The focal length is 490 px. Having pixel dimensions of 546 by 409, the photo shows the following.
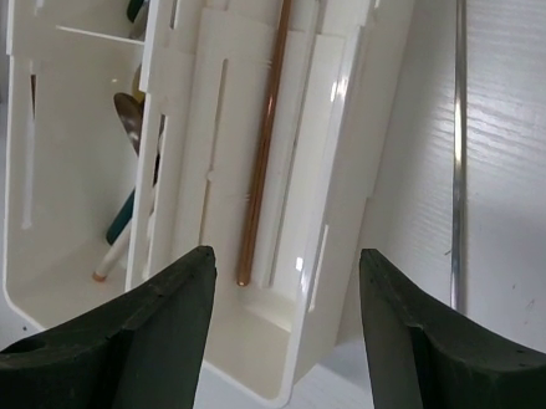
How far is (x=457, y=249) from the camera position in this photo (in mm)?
252

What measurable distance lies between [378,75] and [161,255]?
157 millimetres

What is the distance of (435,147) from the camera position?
252mm

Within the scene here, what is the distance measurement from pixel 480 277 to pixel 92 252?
0.305 meters

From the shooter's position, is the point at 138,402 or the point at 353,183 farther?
the point at 353,183

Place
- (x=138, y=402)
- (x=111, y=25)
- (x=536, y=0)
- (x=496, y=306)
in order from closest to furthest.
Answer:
(x=138, y=402) < (x=536, y=0) < (x=496, y=306) < (x=111, y=25)

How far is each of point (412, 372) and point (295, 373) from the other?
0.189 m

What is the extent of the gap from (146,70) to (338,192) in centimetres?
11.3

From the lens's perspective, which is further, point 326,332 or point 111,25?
point 111,25

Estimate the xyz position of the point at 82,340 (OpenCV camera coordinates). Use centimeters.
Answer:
(-3.0, 2.2, 8.0)

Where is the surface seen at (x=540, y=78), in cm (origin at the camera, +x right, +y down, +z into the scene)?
(12.5, -5.9, 21.8)

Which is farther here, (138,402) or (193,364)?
(193,364)

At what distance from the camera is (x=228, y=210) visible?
31.1 cm

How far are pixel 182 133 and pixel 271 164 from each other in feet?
0.215

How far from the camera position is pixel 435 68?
247 millimetres

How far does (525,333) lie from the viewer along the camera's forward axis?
0.775 ft

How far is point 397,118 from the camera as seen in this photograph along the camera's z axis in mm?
264

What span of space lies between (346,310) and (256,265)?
0.069m

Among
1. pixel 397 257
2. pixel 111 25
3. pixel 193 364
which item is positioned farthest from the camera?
pixel 111 25

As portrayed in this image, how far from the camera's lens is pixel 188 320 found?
4.66 inches

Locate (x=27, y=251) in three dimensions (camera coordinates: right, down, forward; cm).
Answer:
(-18.2, 3.5, 37.4)

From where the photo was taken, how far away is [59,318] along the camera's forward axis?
14.24 inches

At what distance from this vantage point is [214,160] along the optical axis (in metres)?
0.289
